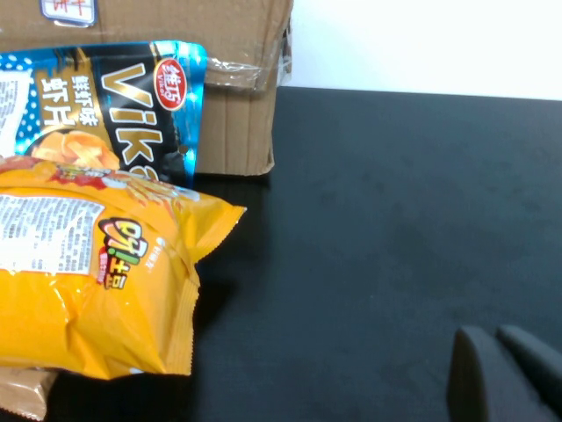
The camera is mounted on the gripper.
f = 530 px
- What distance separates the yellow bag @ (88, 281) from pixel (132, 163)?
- 17.3cm
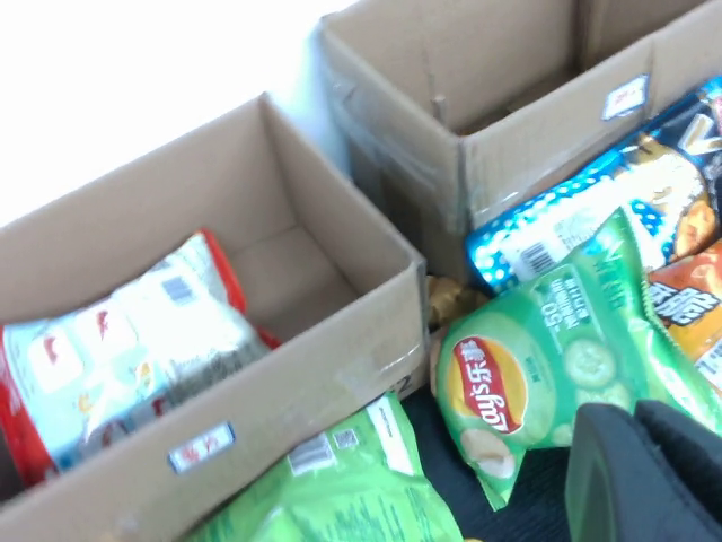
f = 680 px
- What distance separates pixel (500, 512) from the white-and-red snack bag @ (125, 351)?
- 25.8cm
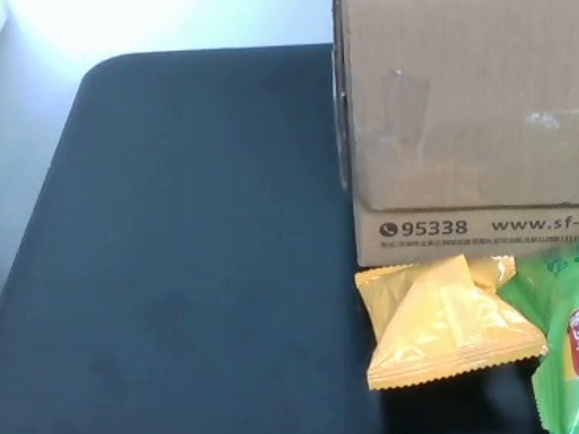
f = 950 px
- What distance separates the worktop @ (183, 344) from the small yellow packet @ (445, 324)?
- 11.5cm
